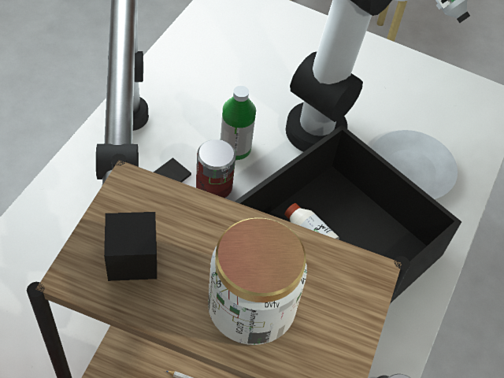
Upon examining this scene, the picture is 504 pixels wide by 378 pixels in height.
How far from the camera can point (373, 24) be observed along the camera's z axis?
2918 millimetres

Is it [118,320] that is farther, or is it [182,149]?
[182,149]

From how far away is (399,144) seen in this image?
5.158ft

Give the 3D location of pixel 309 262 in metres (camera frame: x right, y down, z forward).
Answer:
(0.057, 0.073, 0.720)

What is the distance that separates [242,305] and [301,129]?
0.970 m

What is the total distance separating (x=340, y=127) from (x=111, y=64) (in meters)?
0.461

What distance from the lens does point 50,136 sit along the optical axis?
244.8cm

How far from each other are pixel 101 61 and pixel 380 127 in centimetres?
139.3

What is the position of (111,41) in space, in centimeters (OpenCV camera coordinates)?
(-25.1, -26.3, 130.0)

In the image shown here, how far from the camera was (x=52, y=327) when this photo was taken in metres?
0.733

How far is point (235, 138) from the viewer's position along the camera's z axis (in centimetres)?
146.6

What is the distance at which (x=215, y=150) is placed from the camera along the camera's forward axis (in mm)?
1391

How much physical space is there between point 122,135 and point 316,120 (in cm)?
45.3

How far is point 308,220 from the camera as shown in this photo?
131.7cm

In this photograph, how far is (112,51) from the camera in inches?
50.65

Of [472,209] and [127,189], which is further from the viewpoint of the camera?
[472,209]
